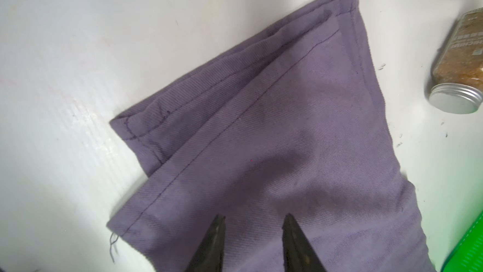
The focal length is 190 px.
Horizontal and vertical move so the jaws point at the spice jar in cm? Tell me briefly. About 23.4 cm right and 4.1 cm up.
Where do I need to move, side to side and up and down, to be pointing at the cloth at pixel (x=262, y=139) in cm? Tell me briefly. That's 0.8 cm right and 0.5 cm up.
In gripper-forward terms, how far away is the cloth from the tips in cm? Tell me briefly. Estimated 6.5 cm.
Along the tool's pointing axis, how far past the tip is the spice jar in cm? Tell me briefly. The spice jar: 13.5 cm.
